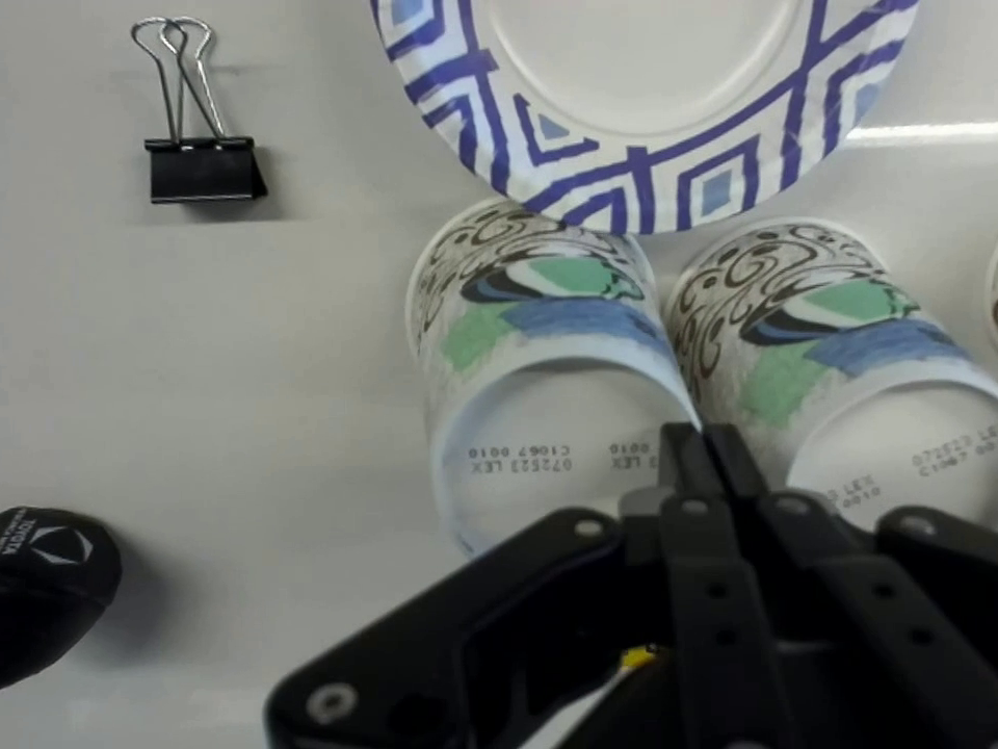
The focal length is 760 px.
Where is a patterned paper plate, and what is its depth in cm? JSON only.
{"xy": [637, 112], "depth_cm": 24.3}
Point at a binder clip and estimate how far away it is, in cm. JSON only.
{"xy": [203, 168], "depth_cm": 24.2}
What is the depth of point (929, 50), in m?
0.242
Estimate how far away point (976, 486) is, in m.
0.182
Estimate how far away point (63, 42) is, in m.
0.239
